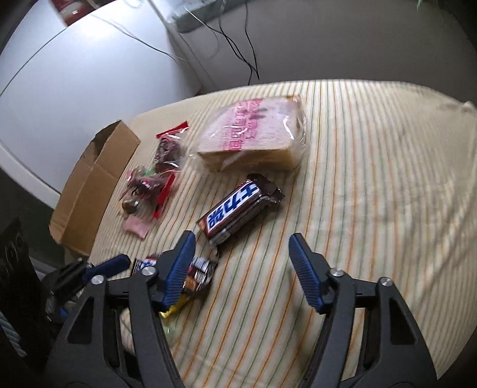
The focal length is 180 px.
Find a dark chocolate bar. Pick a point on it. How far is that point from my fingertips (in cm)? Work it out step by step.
Where the fingertips would meet: pixel (241, 238), depth ~ 12.9 cm
Dark chocolate bar: pixel (257, 193), depth ~ 14.0 cm
Ahead = object depth - fingertip depth = 14.0 - 12.9 = 1.1 cm
Right of the fingertips ~ 1.2 cm
Down from the fingertips ~ -3.3 cm
Total distance = sqrt(ahead**2 + right**2 + down**2) = sqrt(1.1**2 + 1.2**2 + (-3.3)**2) = 3.7 cm
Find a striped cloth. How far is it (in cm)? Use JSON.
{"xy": [380, 195], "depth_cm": 11.5}
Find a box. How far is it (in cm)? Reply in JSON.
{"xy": [98, 162], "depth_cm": 23.3}
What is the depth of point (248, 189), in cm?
14.5
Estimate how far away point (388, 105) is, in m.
0.150
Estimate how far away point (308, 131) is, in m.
0.176
